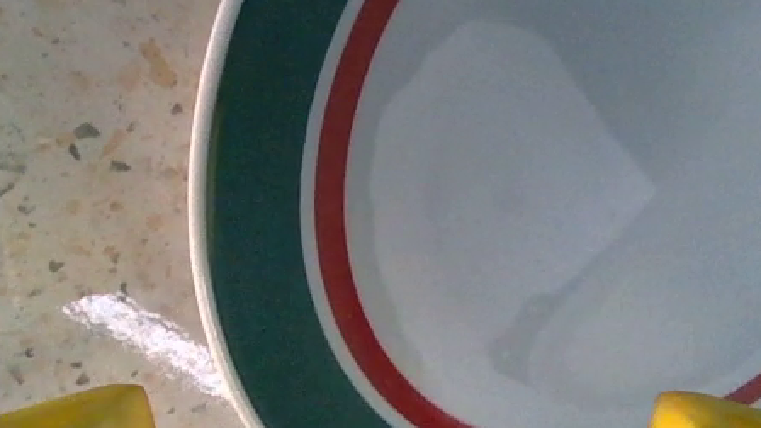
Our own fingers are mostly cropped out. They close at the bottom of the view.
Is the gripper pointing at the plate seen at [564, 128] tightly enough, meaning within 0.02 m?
no
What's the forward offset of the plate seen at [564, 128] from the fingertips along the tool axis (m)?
0.046 m
